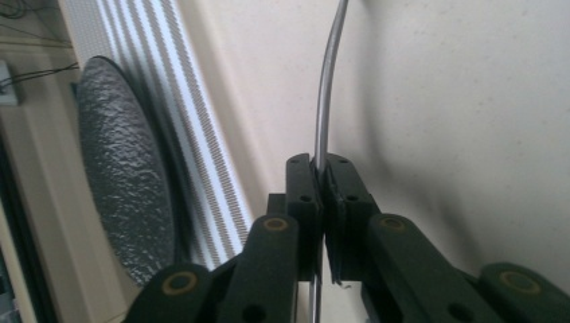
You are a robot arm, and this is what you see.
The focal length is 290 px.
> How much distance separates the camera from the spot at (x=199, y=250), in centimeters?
approximately 22.2 cm
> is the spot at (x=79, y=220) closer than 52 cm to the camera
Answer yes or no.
no
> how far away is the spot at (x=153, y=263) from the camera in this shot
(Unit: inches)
approximately 10.0 in
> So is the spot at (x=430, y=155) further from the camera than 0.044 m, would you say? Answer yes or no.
yes
